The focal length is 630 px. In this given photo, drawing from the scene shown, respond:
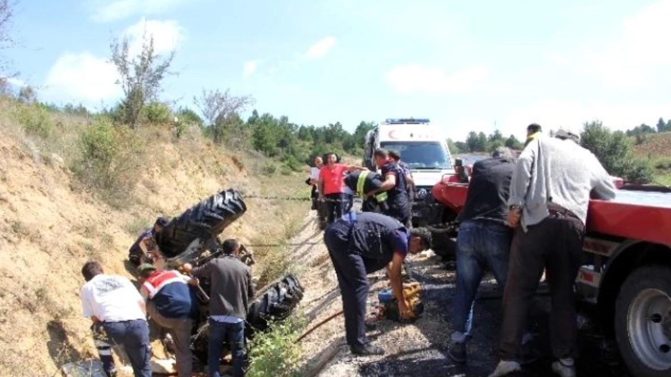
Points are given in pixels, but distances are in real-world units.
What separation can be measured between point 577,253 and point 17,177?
29.3 ft

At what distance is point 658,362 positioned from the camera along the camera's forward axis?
4060mm

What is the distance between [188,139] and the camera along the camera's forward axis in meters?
20.7

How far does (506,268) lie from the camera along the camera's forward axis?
4903 millimetres

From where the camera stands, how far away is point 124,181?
13863mm

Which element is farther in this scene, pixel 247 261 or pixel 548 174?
pixel 247 261

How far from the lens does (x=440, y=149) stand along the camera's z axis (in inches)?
517

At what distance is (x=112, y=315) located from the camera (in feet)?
22.9

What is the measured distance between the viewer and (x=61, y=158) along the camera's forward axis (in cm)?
1196

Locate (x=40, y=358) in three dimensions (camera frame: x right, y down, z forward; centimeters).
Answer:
(-344, 198, 737)

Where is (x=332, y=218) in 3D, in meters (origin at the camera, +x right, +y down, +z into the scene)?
(-0.05, 0.54, 11.37)

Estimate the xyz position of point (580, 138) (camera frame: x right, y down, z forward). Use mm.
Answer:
(1913, -390, 4928)

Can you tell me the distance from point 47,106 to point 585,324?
20269 mm

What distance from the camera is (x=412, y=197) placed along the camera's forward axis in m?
8.87

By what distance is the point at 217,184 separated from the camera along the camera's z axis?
20.7 m

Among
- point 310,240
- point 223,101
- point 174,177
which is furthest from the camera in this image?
point 223,101

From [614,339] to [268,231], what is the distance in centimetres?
1354

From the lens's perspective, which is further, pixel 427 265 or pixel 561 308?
pixel 427 265

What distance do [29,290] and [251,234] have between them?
29.6ft

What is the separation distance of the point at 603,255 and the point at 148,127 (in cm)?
1620

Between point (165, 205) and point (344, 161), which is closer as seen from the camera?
point (165, 205)

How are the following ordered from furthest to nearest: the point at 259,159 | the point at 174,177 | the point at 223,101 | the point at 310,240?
1. the point at 259,159
2. the point at 223,101
3. the point at 174,177
4. the point at 310,240

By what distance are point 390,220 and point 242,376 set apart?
2885mm
